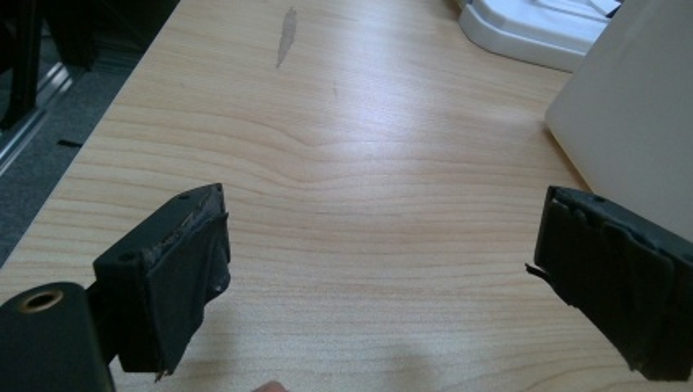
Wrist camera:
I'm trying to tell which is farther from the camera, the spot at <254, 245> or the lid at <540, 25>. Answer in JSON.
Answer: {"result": "lid at <540, 25>"}
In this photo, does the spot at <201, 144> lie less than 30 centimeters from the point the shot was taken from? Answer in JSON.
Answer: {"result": true}
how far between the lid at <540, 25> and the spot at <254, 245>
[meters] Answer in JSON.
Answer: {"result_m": 0.294}
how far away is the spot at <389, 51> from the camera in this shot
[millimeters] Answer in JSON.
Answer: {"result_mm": 254}
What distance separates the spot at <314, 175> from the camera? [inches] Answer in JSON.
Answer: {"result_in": 6.1}
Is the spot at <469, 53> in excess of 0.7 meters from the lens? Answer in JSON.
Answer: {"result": false}
